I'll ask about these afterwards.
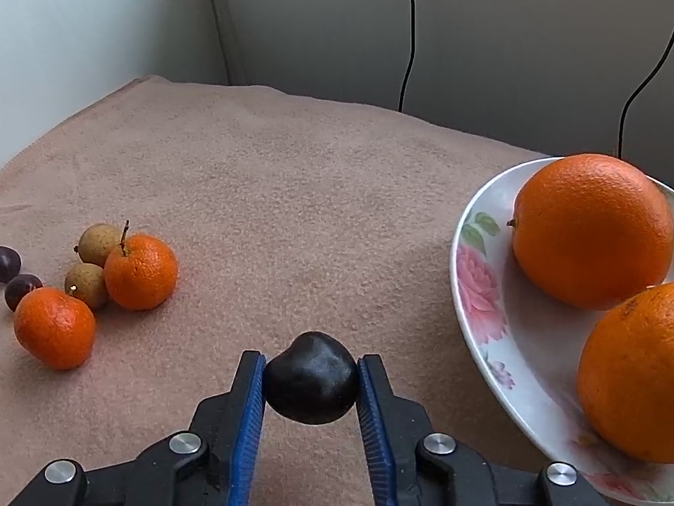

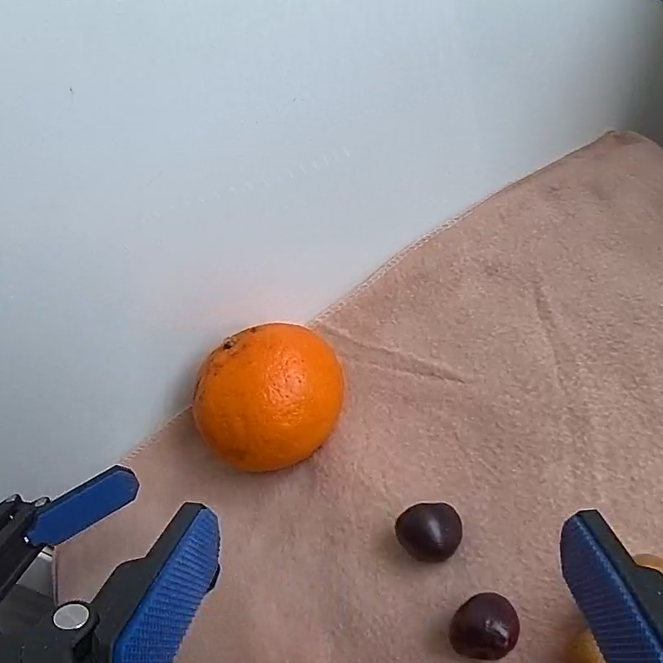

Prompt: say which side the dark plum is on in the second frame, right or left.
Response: Right

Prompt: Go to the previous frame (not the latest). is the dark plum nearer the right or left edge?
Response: Left

